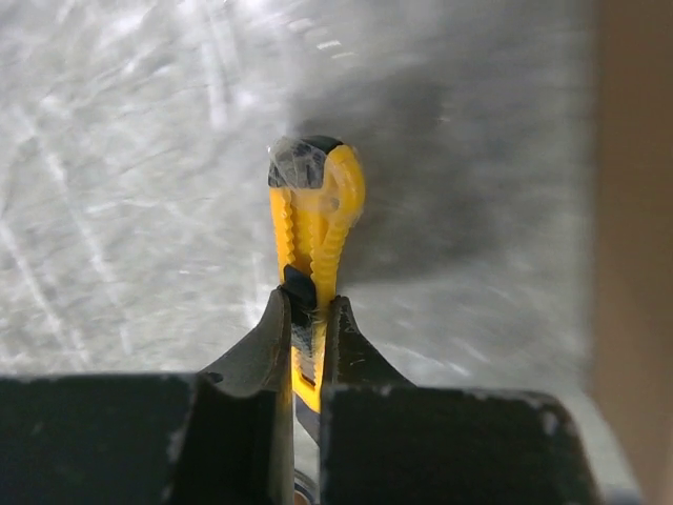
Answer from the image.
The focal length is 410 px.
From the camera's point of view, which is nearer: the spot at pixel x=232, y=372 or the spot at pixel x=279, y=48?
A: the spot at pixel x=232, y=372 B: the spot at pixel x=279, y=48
A
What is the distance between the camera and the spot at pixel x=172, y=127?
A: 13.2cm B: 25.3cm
A
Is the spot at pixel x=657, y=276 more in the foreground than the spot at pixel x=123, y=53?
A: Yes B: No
B
